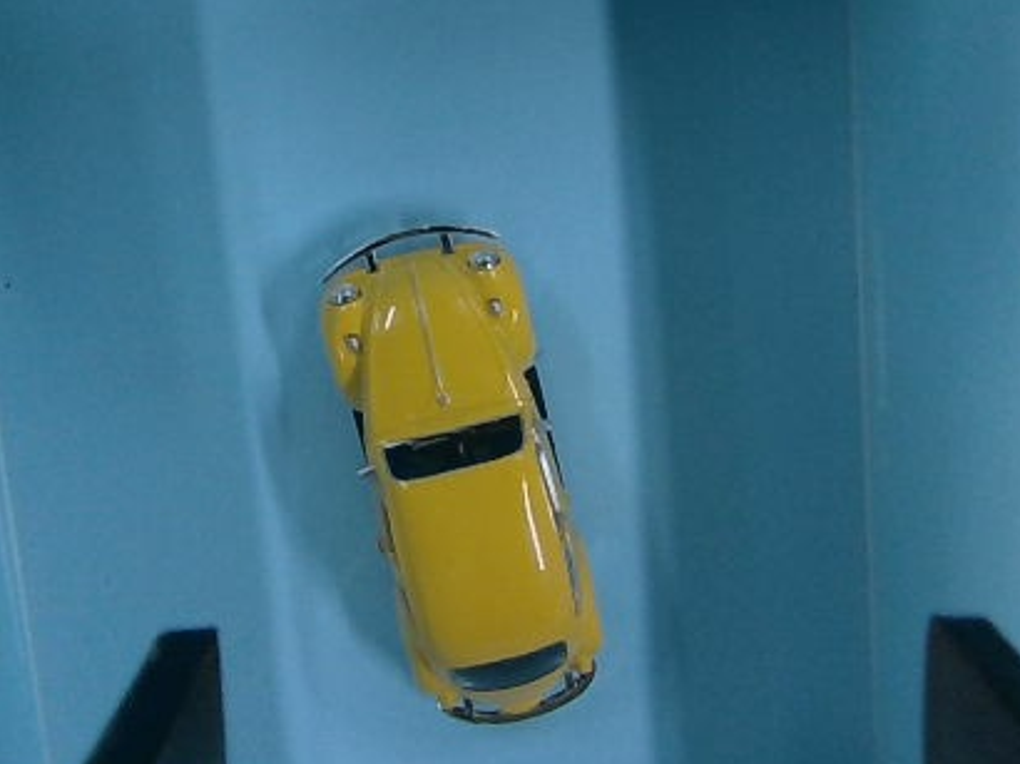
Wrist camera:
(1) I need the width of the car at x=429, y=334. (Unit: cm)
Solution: approximately 4.0 centimeters
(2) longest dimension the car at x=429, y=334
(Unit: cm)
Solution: approximately 11.8 centimeters
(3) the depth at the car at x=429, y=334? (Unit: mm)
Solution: approximately 252 millimeters
